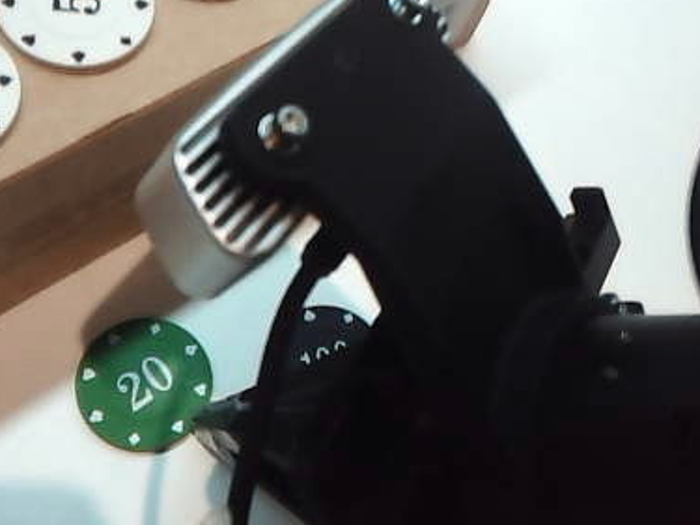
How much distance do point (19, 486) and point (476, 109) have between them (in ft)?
0.522

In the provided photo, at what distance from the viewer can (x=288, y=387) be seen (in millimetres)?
212

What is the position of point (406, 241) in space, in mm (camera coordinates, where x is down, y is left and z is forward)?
(-3, -9, 130)

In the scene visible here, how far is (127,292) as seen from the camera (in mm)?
252

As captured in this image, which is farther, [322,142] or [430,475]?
[430,475]

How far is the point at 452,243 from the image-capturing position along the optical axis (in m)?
0.138

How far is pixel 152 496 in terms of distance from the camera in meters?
0.232

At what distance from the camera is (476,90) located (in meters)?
0.151

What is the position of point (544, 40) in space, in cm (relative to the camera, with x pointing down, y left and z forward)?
(-8.6, -7.5, 33.0)

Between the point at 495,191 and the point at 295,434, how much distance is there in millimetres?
67

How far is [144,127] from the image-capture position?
8.26 inches

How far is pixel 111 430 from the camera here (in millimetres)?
234

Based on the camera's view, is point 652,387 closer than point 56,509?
Yes

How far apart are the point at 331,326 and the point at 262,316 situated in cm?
2.1

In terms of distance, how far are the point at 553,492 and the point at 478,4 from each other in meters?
0.200

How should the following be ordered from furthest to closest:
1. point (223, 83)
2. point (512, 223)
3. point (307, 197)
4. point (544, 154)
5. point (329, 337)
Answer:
1. point (544, 154)
2. point (329, 337)
3. point (223, 83)
4. point (512, 223)
5. point (307, 197)

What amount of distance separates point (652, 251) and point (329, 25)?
20.2cm

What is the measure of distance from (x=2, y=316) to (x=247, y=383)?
0.073 m

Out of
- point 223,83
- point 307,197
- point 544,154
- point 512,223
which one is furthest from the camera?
point 544,154

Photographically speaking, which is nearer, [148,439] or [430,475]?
[430,475]

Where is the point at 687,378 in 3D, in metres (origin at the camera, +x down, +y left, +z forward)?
(0.018, -0.053, 0.138)

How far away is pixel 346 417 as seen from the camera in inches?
6.54

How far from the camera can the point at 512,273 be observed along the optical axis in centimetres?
15.1
